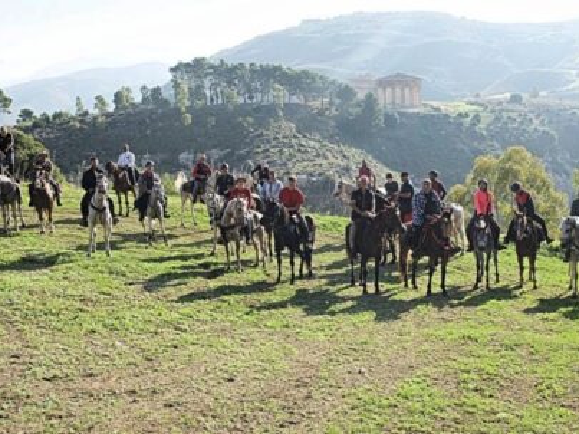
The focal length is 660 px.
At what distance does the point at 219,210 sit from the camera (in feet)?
72.0

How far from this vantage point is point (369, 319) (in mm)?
15641

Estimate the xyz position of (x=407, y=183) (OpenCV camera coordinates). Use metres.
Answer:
(3.76, -1.08, 20.78)

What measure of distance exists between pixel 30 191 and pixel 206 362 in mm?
12459

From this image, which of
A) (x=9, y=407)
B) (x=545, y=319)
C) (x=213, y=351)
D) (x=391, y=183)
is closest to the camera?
(x=9, y=407)

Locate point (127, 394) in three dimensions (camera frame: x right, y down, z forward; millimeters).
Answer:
(-2676, 2936, 11058)

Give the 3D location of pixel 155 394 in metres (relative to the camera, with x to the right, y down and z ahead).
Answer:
(-2.22, 2.96, 11.12)

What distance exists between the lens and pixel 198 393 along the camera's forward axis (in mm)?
11249

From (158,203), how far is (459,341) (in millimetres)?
12268

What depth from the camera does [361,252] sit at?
18.3 m

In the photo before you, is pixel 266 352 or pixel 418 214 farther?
pixel 418 214

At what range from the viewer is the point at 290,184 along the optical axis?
19061 mm

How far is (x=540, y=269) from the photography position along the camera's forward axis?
23.2 m

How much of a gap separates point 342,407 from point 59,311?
276 inches

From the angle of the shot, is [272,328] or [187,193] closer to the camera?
[272,328]

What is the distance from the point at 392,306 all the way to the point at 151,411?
7991mm

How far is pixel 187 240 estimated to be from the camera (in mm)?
23925

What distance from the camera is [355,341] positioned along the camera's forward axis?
552 inches

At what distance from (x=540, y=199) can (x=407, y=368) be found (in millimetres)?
44241

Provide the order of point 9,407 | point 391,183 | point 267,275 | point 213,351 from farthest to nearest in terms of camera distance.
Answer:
point 391,183
point 267,275
point 213,351
point 9,407

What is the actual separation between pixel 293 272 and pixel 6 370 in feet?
30.7

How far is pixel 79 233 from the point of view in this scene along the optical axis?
23.1 m

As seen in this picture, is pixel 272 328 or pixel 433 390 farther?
pixel 272 328
